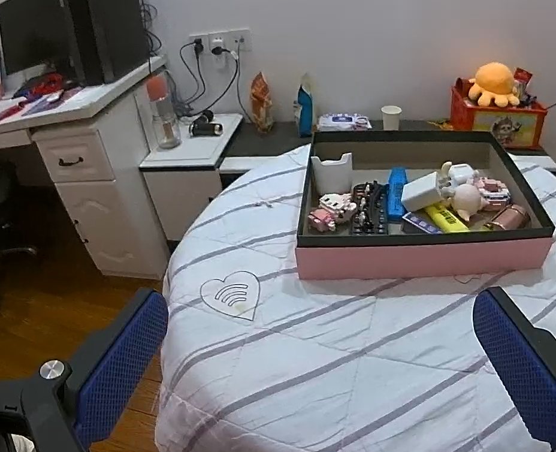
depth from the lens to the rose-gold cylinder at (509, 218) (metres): 0.352
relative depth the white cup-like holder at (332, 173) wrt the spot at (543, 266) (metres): 0.124
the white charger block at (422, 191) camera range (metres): 0.421
